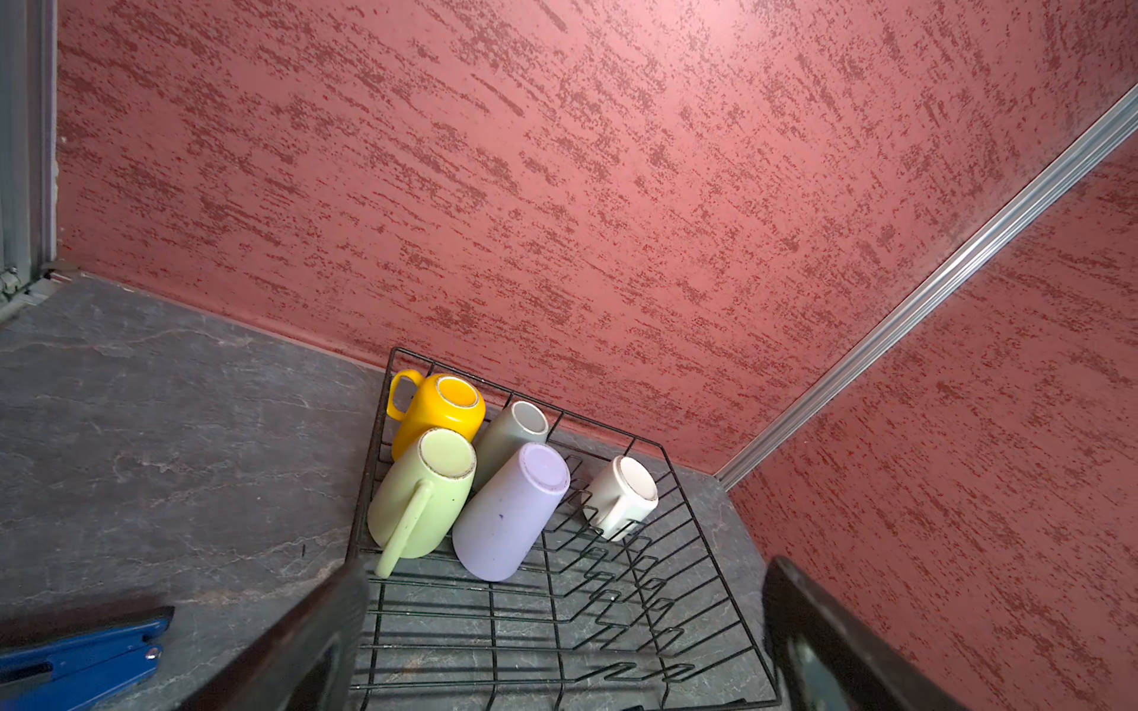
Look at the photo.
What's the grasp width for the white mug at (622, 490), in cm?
11 centimeters.
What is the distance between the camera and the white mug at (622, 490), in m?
0.53 meters.
